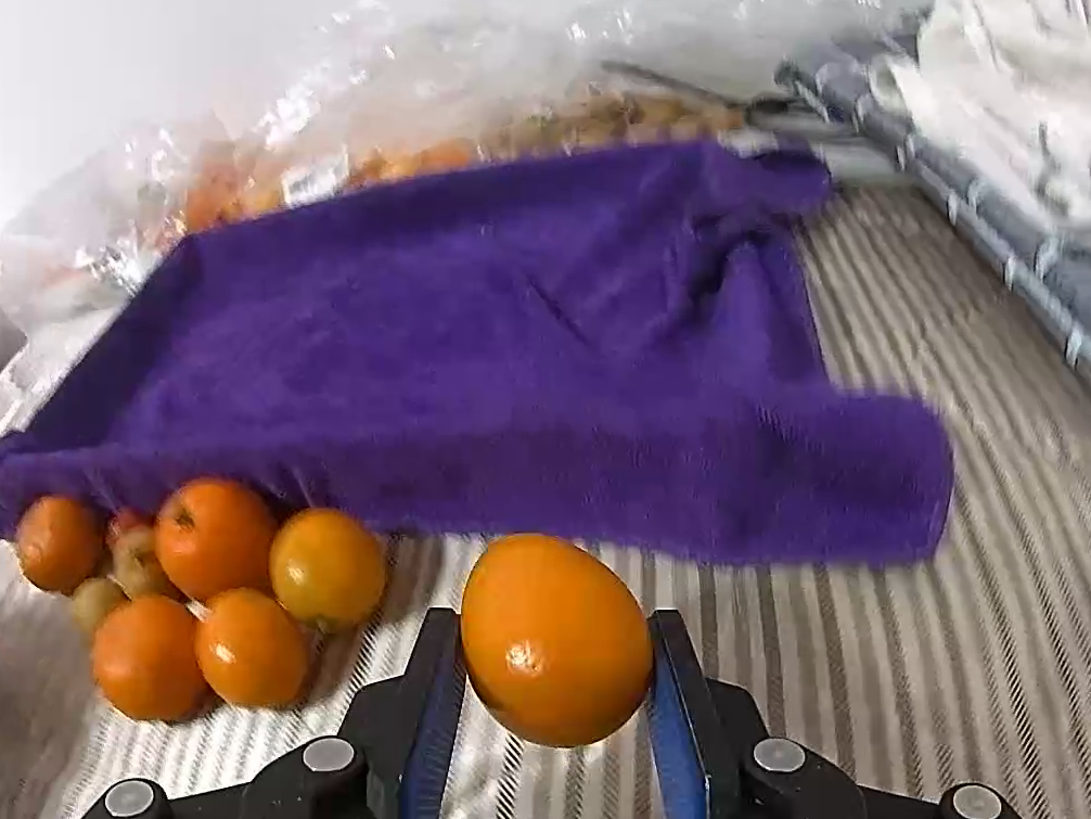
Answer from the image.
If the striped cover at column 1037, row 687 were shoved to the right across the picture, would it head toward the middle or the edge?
the edge
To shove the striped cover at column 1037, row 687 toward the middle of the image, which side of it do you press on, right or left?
right
